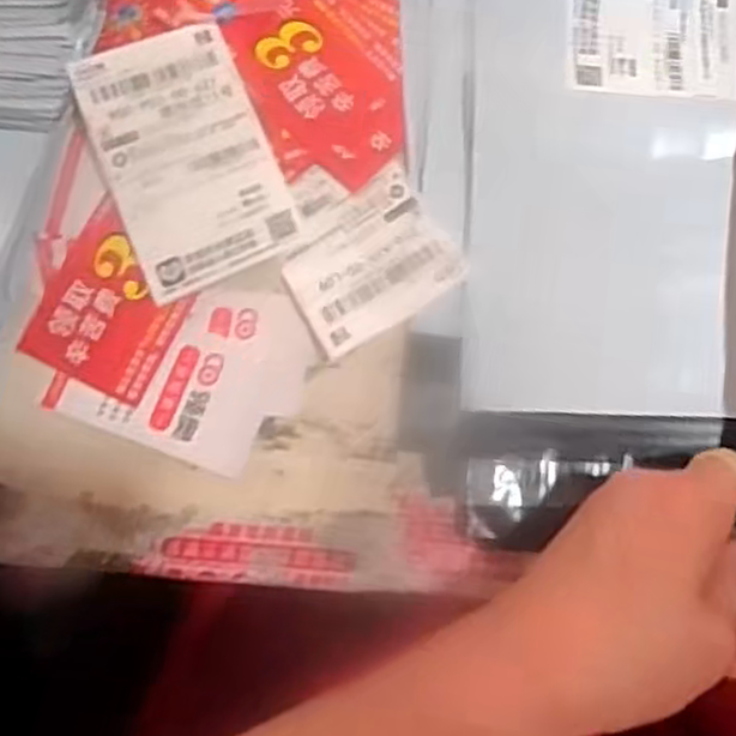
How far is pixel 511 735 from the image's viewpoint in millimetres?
330

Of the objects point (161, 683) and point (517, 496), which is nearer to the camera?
point (517, 496)

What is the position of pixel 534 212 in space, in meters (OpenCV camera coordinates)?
(0.080, -0.075, 0.413)

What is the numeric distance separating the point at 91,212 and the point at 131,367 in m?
0.081

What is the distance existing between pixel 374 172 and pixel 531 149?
3.10 inches

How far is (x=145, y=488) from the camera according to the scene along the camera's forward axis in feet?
1.376

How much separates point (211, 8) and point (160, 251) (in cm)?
13.2

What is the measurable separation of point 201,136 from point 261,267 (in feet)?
0.239

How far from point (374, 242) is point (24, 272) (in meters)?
0.166

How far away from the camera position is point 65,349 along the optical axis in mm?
430

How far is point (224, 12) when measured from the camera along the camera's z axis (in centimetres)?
43.8

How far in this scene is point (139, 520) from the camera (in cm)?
41.9

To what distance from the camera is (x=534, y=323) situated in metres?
0.406

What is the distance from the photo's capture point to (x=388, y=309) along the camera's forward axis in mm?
411

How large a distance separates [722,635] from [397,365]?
168 millimetres

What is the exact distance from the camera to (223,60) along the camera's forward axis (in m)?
0.433

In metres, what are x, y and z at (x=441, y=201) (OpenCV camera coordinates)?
(0.036, -0.081, 0.418)

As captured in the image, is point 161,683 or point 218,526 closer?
point 218,526

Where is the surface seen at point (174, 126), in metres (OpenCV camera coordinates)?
(-0.095, -0.120, 0.427)

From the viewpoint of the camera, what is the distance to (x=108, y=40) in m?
0.446
